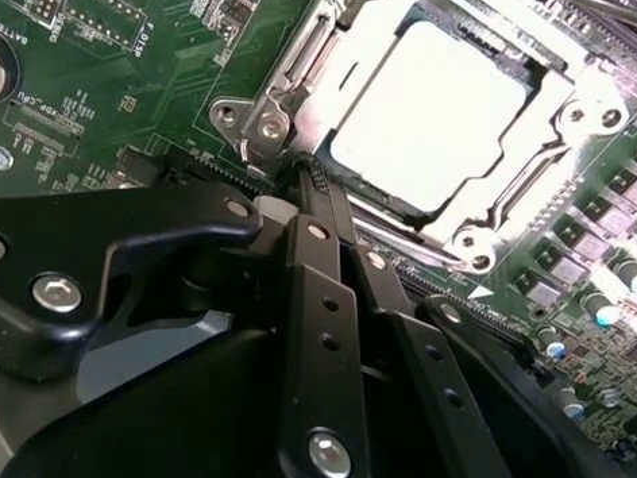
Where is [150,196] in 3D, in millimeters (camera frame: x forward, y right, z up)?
(101, -33, 8)

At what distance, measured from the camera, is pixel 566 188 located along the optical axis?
170 mm

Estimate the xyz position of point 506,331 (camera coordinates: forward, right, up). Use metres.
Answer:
(0.192, 0.065, -0.032)

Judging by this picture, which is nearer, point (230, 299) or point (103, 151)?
point (230, 299)

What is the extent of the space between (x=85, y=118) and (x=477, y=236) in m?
0.122

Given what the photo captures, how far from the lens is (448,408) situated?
0.275ft

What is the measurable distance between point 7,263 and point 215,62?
0.091 metres

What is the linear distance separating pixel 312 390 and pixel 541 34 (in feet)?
0.392

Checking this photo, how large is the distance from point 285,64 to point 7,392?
0.105 meters

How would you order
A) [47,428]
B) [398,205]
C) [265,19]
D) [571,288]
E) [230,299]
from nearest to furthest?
[47,428] < [230,299] < [265,19] < [398,205] < [571,288]

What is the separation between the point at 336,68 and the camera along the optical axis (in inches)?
5.54

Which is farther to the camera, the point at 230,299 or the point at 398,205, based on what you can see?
the point at 398,205

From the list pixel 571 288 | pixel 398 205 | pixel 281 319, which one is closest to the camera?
pixel 281 319

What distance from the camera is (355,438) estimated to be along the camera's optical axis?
70mm

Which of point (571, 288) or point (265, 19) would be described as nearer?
point (265, 19)

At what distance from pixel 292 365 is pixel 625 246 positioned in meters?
0.149

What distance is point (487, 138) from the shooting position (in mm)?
153

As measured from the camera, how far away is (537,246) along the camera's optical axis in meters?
0.180

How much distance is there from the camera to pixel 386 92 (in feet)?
0.468

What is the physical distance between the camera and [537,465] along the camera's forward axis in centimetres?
9.4

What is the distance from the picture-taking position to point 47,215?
0.083 m

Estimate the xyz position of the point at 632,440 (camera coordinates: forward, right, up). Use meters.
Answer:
(0.220, 0.122, -0.079)

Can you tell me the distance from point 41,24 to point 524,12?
128 mm
